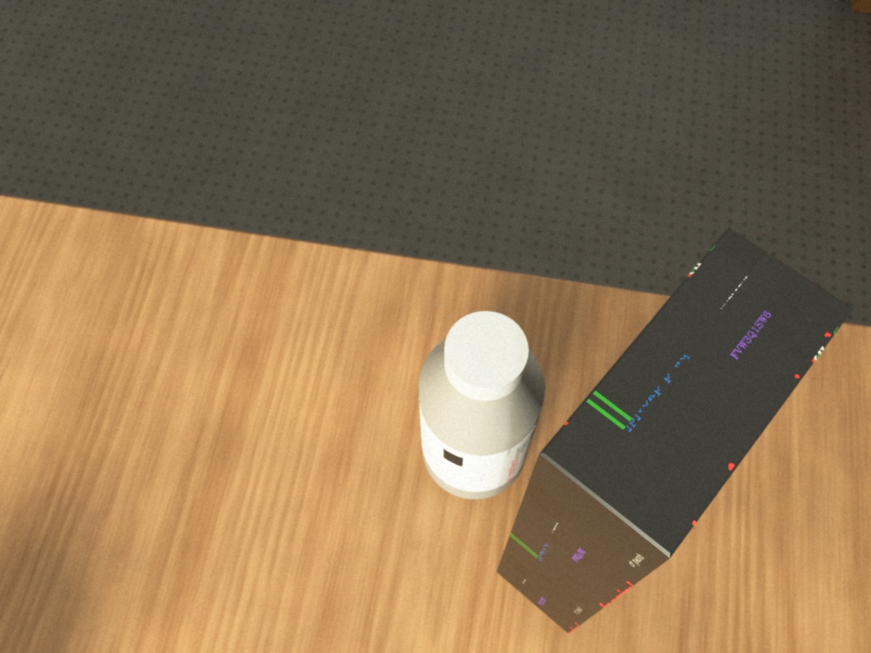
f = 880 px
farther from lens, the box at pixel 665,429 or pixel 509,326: pixel 509,326
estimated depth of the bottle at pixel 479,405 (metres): 0.33
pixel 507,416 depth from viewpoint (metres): 0.33
